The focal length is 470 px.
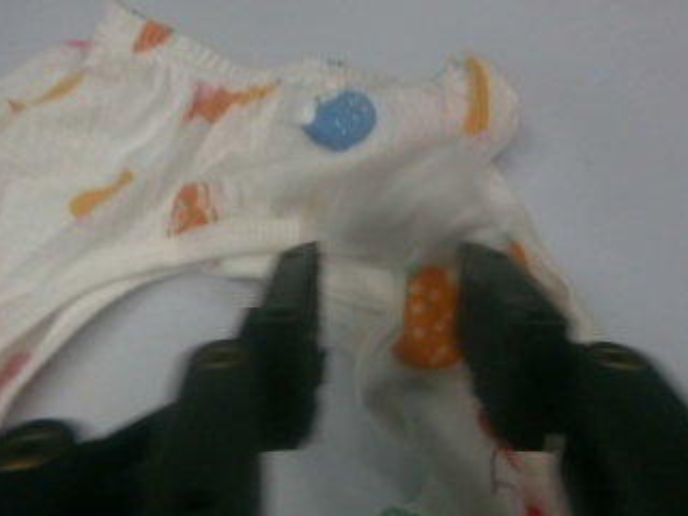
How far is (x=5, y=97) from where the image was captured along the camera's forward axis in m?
0.208

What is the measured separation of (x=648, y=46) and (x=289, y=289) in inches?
8.68

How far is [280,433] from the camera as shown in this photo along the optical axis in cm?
7.7

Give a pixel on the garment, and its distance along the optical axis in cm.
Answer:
(104, 162), 18.7 cm

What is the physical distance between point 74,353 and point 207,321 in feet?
0.144

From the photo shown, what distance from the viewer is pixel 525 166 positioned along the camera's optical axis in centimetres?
18.1

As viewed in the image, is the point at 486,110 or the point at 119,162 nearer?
the point at 486,110

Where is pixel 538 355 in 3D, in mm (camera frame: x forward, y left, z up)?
(71, -30, -15)

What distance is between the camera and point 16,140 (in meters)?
0.195

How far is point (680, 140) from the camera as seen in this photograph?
0.184m

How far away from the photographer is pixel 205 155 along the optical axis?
17.9 centimetres

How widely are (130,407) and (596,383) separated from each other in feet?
0.429

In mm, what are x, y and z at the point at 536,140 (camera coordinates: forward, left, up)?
(187, -77, 47)

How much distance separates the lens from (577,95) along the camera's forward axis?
0.198 metres

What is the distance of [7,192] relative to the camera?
7.17 inches

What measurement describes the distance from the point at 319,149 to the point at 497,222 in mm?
64

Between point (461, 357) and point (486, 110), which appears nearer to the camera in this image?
point (461, 357)

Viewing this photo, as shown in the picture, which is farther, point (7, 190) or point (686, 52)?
point (686, 52)
